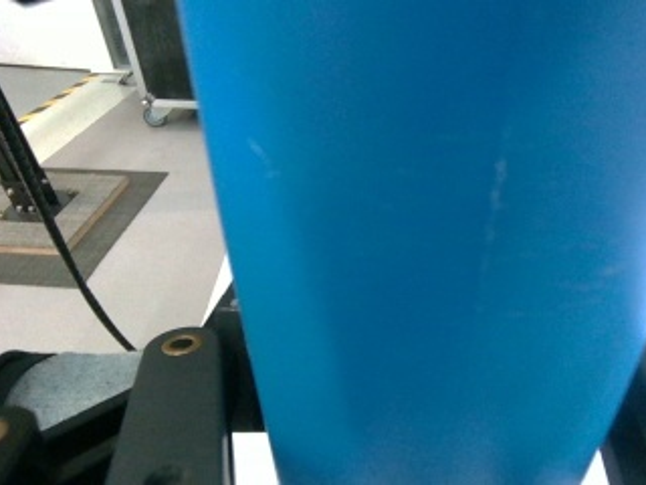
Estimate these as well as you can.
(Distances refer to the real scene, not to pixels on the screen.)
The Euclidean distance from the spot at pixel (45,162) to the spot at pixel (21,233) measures 1.5 ft.
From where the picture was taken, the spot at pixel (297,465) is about 0.2 ft away.
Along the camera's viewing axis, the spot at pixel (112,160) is 5.5 ft out.
